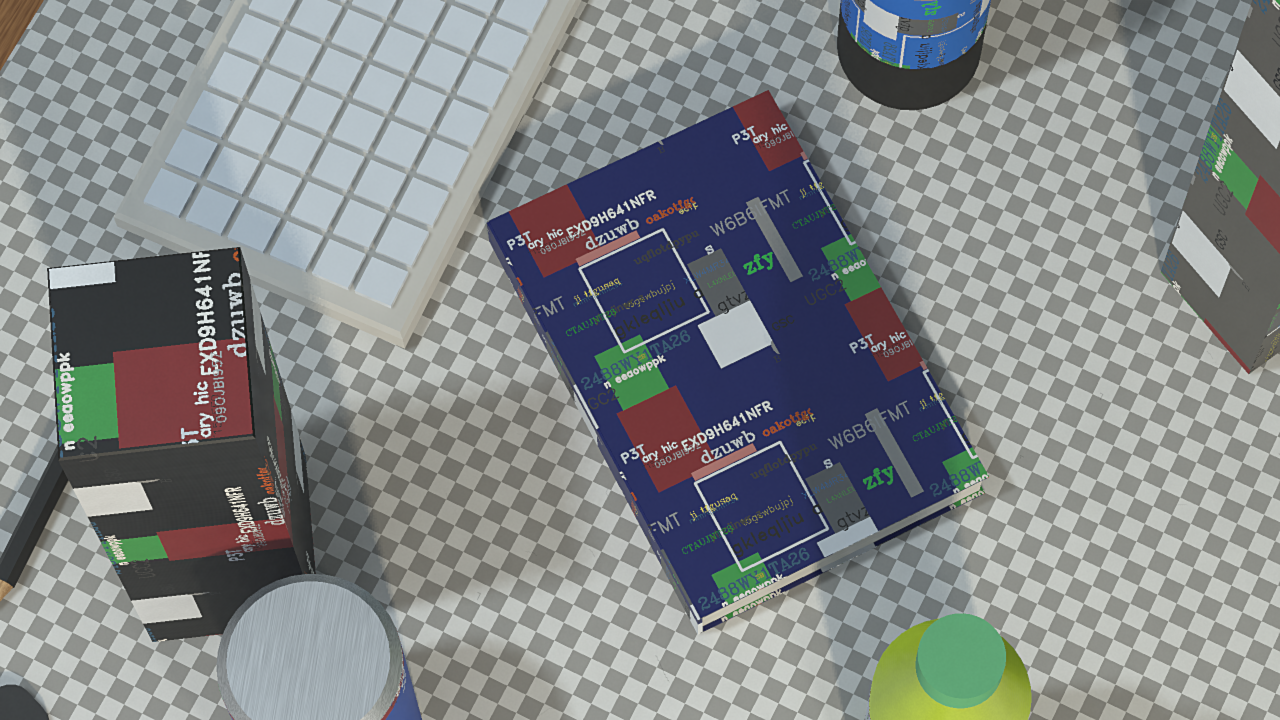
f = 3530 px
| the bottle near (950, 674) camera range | 1.2m. |
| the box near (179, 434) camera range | 1.2m. |
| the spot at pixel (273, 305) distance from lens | 1.4m. |
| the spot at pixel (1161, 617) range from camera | 1.4m. |
